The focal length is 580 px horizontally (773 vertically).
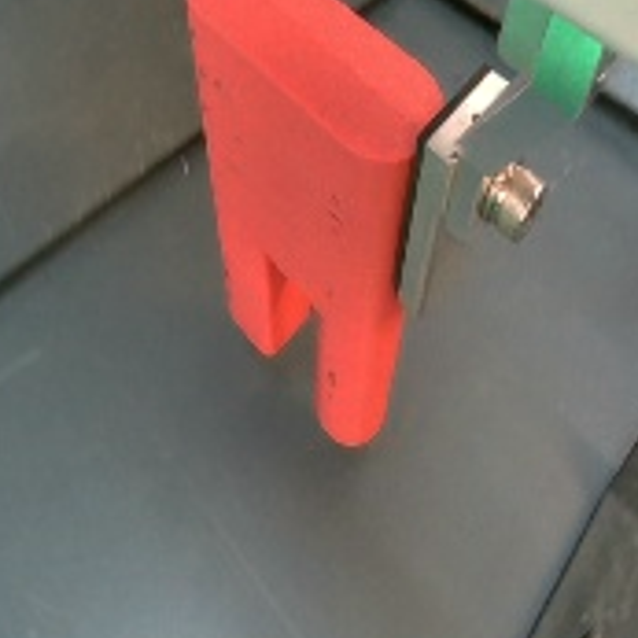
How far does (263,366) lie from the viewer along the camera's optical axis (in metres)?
0.228

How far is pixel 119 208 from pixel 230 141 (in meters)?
0.137

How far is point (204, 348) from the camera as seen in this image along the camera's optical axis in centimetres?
23.0

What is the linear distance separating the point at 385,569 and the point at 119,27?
0.665 ft

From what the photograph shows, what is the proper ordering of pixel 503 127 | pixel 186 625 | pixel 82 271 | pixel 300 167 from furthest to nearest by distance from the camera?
pixel 82 271, pixel 186 625, pixel 300 167, pixel 503 127

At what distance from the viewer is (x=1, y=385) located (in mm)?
219

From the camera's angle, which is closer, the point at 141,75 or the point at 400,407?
the point at 400,407

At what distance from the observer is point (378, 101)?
11.4cm

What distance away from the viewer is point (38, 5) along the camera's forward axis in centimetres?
23.0

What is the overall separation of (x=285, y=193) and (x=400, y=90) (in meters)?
0.034

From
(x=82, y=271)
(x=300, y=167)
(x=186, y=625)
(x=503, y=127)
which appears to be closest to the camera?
(x=503, y=127)

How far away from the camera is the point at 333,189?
0.398 ft

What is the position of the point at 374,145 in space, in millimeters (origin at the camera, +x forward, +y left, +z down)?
(110, -11, -25)

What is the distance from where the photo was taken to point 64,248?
249 mm

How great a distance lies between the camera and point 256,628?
18.6cm

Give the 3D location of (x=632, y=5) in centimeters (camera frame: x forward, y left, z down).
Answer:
(6.4, -3.5, -2.6)

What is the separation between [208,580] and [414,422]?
0.282 feet

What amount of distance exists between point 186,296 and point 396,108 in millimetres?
148

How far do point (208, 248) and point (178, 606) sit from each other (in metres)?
0.114

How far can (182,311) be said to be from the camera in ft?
0.780

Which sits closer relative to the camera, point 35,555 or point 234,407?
point 35,555

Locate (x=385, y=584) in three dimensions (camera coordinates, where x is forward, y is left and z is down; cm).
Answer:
(19.4, -2.2, 6.6)

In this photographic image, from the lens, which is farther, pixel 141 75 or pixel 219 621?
pixel 141 75
